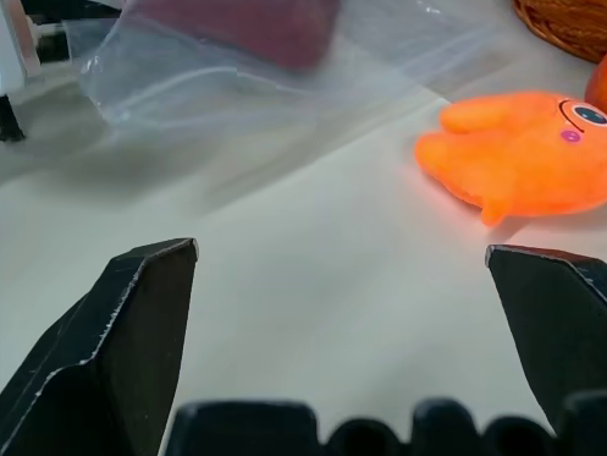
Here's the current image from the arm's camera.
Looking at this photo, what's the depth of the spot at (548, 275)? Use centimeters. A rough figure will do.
approx. 8 cm

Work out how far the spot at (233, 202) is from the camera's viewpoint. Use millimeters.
approx. 252 mm

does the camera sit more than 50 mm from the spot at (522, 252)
yes

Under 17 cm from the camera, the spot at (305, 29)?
no

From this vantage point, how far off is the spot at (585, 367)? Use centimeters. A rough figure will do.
approx. 7 cm

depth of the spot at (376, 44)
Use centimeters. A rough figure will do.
approx. 35 cm

